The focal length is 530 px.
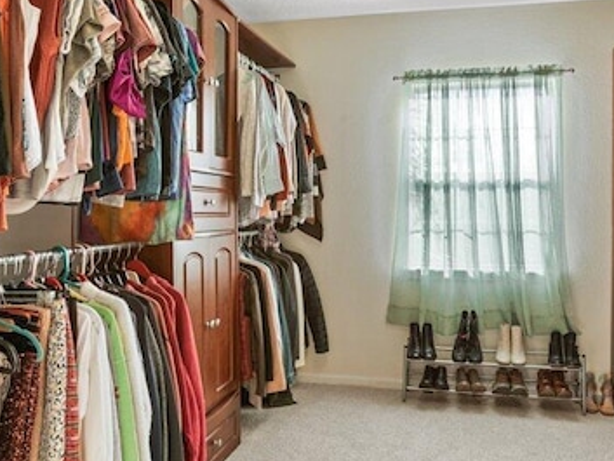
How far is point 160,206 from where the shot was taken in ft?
6.53

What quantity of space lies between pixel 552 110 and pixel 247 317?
2206 mm

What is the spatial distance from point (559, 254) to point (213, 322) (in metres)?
2.13

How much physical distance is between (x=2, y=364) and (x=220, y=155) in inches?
53.3

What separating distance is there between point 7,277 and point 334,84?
242 centimetres

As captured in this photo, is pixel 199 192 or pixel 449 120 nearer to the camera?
pixel 199 192

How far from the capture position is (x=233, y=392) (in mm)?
2722

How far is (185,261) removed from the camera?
223 cm

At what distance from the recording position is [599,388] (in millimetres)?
3167

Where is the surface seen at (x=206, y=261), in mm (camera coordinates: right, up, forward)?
(-440, -133, 2403)

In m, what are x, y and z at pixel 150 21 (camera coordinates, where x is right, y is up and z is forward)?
(-0.50, 0.68, 1.71)

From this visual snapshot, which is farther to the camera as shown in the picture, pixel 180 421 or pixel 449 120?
pixel 449 120

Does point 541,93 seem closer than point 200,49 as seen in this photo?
No

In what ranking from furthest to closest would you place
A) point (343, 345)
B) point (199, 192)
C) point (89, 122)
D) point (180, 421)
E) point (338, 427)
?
point (343, 345), point (338, 427), point (199, 192), point (180, 421), point (89, 122)

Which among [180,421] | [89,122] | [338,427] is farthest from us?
[338,427]

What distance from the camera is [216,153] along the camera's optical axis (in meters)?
2.50

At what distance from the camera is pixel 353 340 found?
3.66m

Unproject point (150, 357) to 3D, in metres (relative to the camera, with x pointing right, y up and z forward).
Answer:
(-0.52, -0.42, 1.85)

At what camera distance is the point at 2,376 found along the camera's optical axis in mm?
1421

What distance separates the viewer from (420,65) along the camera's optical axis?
341cm

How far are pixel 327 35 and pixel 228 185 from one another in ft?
5.17

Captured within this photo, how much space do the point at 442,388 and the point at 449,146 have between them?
151 centimetres

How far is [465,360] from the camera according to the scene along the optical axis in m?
3.23
